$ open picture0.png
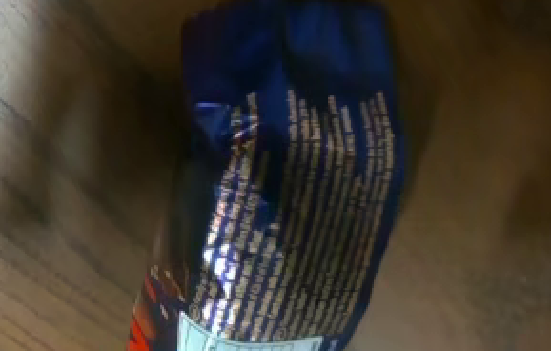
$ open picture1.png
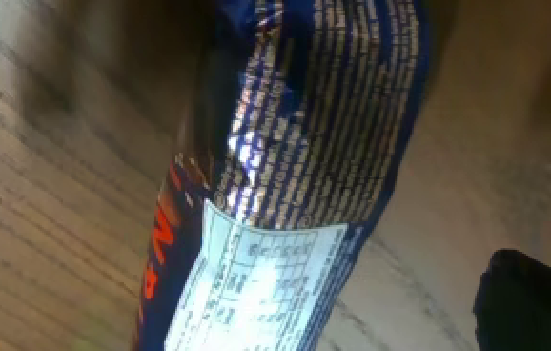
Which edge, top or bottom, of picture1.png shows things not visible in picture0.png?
bottom
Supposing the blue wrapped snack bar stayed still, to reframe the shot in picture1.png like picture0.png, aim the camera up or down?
up
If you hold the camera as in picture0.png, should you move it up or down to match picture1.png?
down
